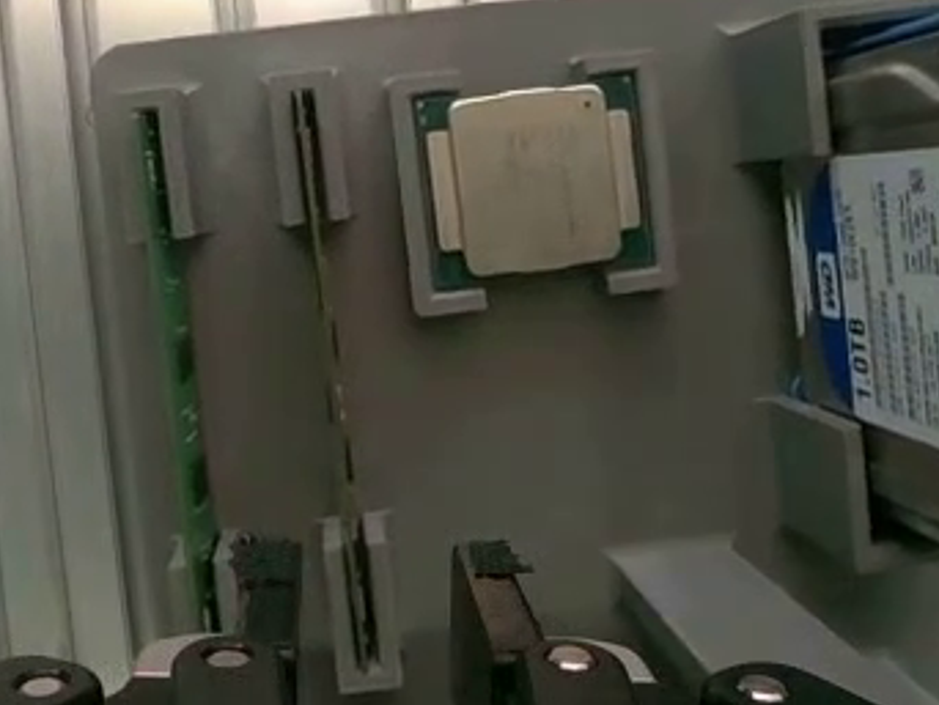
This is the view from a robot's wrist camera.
Prompt: For a two-finger grasp, how wide is the square silver processor at pixel column 534, row 160? Report lengths in centimetres. A rough figure will do.
Response: 4 centimetres

Prompt: Quick one: depth of the square silver processor at pixel column 534, row 160? Report lengths in centimetres. A rough figure will do.
Response: 26 centimetres

